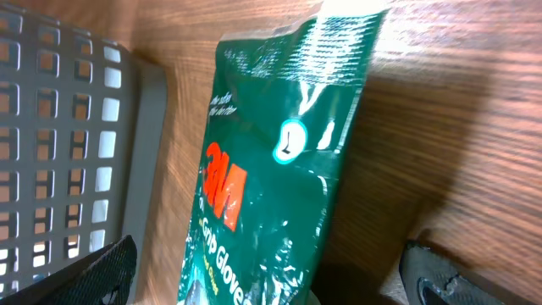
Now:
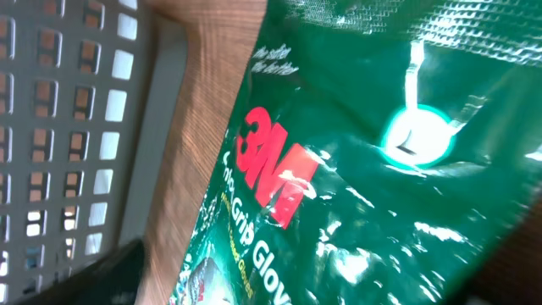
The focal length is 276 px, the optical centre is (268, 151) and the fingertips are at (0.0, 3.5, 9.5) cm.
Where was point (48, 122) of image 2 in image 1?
[49, 164]
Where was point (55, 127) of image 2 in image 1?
[55, 168]
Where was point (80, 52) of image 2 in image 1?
[74, 103]
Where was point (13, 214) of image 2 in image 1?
[21, 247]
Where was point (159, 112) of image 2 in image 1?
[146, 145]
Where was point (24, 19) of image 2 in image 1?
[26, 83]
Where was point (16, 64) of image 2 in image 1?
[21, 120]
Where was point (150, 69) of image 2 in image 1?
[135, 108]
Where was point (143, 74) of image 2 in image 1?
[130, 113]
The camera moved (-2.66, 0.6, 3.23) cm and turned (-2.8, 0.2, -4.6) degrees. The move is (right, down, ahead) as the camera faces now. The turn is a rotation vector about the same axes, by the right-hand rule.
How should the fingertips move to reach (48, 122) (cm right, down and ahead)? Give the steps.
Match in image 1: (49, 164)
Lens distortion: small
With the camera's turn undone = (49, 164) rotated by (2.8, -0.2, 4.6) degrees = (48, 133)
Shift in y = 133 - 122 = 11 px
Pixels from centre = 133 - 151 = -18 px
Depth = (focal length · move down - pixels from centre · move ahead) / shift = (276 · 0.6 - (-18) · 3.23) / 11 = (165.6 - (-58.14)) / 11 = 223.74 / 11 = 20.3 cm
Right of the camera ≈ -16.4 cm
Down from the camera ≈ -2.2 cm
From the fingertips = (right, down, depth) - fingertips = (-16.4, -2.2, 20.3) - (0.0, 3.5, 9.5) = (-16.4, -5.7, 10.8) cm
Between the fingers? no
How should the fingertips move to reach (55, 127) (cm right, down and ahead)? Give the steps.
Match in image 1: (55, 168)
Lens distortion: small
With the camera's turn undone = (55, 168) rotated by (2.8, -0.2, 4.6) degrees = (53, 137)
Shift in y = 137 - 127 = 10 px
Pixels from centre = 137 - 151 = -14 px
Depth = (focal length · move down - pixels from centre · move ahead) / shift = (276 · 0.6 - (-14) · 3.23) / 10 = (165.6 - (-45.22)) / 10 = 210.82 / 10 = 21.1 cm
Right of the camera ≈ -16.5 cm
Down from the camera ≈ -1.9 cm
From the fingertips = (right, down, depth) - fingertips = (-16.5, -1.9, 21.1) - (0.0, 3.5, 9.5) = (-16.5, -5.4, 11.6) cm
Between the fingers? no
